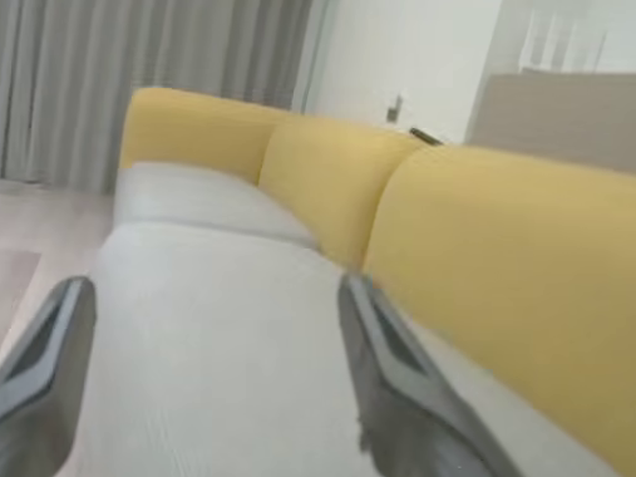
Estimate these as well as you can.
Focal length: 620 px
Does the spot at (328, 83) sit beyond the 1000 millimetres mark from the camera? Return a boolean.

True

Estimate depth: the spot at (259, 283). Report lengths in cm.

108.6 centimetres.

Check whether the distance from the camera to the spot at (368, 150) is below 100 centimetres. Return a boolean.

False

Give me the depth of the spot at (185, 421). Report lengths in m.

0.618 metres.

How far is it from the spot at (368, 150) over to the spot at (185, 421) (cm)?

126.2 centimetres.

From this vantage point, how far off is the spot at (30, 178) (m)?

3.270 metres.

